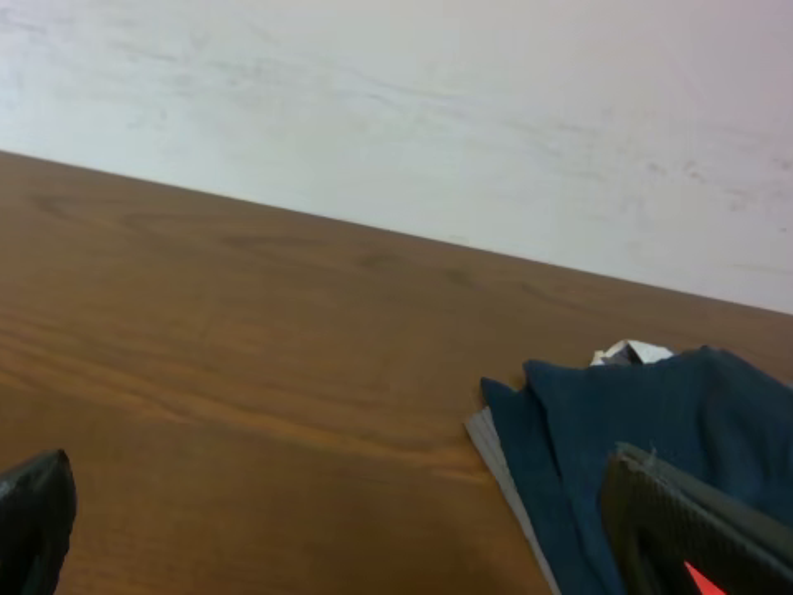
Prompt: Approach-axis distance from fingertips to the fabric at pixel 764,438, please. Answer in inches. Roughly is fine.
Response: 7 in

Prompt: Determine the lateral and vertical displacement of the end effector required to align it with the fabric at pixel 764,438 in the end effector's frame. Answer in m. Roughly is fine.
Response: right: 0.25 m, down: 0.14 m

